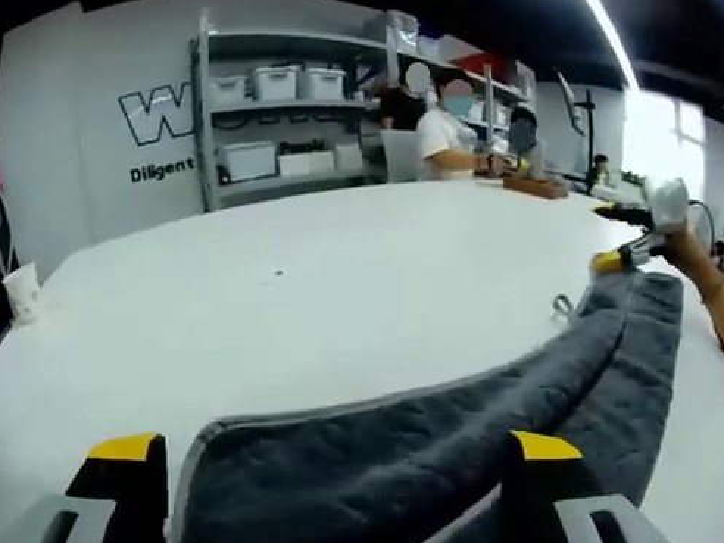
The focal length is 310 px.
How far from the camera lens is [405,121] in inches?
81.25

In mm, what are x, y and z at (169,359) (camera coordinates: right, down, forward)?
(-174, 78, 237)

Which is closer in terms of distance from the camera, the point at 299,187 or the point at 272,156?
the point at 272,156

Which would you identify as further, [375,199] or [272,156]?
[272,156]

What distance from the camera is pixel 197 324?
294 millimetres

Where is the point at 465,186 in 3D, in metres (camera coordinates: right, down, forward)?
(0.442, -0.366, 1.245)

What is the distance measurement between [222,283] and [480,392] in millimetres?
334

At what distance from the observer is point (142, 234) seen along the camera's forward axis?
0.693 meters

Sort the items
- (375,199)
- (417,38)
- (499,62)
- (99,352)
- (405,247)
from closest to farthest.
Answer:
(99,352) < (405,247) < (375,199) < (417,38) < (499,62)

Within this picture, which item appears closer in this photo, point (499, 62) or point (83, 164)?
point (83, 164)

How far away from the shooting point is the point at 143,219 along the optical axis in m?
2.002

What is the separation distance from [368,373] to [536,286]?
0.276m

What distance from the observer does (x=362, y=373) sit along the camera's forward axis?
0.759 feet

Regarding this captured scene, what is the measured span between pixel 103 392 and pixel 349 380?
0.219m

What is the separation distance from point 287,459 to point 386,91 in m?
2.369

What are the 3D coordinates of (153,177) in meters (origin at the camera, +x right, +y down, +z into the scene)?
(-1.594, -0.786, 1.972)

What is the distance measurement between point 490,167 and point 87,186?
2634mm

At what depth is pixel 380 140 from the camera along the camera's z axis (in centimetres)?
275.0

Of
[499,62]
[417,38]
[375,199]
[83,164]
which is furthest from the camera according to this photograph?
[499,62]

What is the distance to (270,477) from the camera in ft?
0.451

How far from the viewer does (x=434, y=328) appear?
287 millimetres

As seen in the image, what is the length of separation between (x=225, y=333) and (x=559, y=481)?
0.290 meters

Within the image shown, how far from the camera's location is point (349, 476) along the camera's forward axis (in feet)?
0.462
